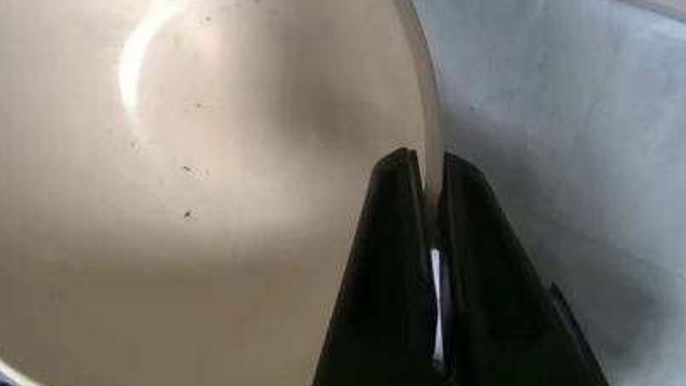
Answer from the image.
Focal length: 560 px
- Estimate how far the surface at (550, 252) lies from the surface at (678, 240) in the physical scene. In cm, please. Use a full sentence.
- The direct distance between the surface at (678, 240) and the surface at (550, 252) works out to 14.1 centimetres.
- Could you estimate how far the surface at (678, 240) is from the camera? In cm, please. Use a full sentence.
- The surface at (678, 240) has a depth from the camera of 60.5 centimetres.
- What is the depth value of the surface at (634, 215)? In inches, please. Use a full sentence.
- From where the picture was taken, the surface at (634, 215) is about 24.4 inches away.
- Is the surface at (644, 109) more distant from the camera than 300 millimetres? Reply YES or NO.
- YES.
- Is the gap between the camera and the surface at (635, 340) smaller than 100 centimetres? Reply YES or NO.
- YES.
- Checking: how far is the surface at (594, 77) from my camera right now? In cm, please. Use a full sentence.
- The range from the camera to the surface at (594, 77) is 61.6 centimetres.
